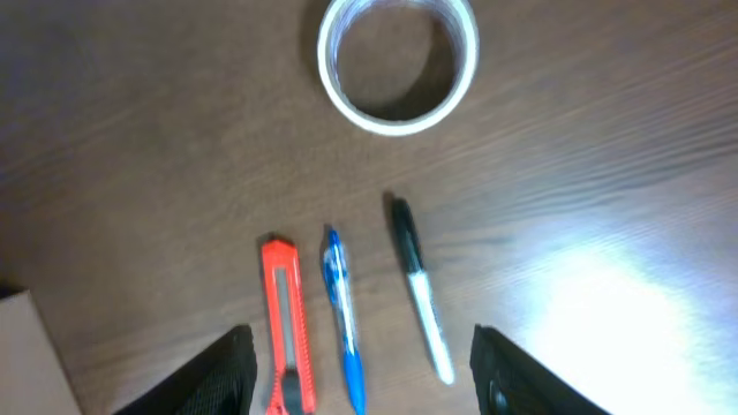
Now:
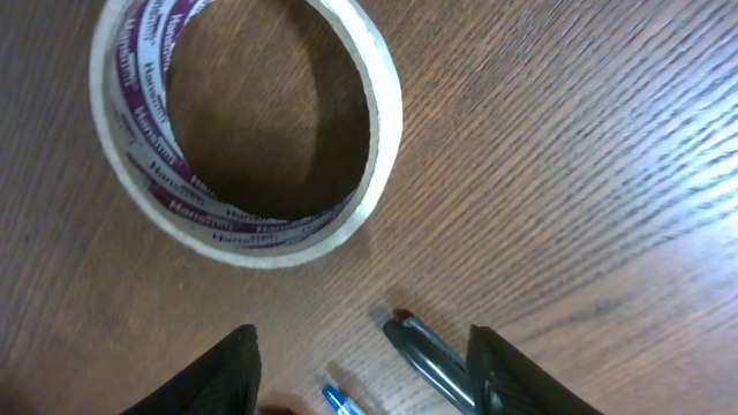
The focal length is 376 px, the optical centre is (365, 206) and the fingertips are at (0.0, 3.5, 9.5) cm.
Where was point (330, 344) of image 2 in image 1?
[348, 206]
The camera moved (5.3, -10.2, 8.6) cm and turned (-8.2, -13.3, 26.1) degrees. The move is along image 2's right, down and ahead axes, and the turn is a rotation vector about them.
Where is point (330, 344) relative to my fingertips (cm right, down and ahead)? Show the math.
Match in image 1: (348, 206)
Lens distortion: small
Without the rotation = (348, 206) rotated by (8.2, 13.3, -26.1) degrees = (423, 141)
Shift in y = 141 − 344 = -203 px
Pixels from centre = 141 − 206 = -65 px
Depth = (focal length × move down − pixels from centre × move ahead) ÷ shift = (376 × (-10.2) − (-65) × 8.6) ÷ (-203) = (-3835.2 − (-559)) ÷ (-203) = -3276.2 ÷ (-203) = 16.1 cm
Right of the camera = (x − centre x) × depth ÷ focal length = (330 − 365) × 16.1 ÷ 376 = -1.5 cm
Down from the camera = (y − centre y) × depth ÷ focal length = (344 − 206) × 16.1 ÷ 376 = 5.9 cm
Offset = (right, down, depth) − fingertips = (-1.5, 5.9, 16.1) − (0.0, 3.5, 9.5) = (-1.5, 2.4, 6.6) cm
Between the fingers? no
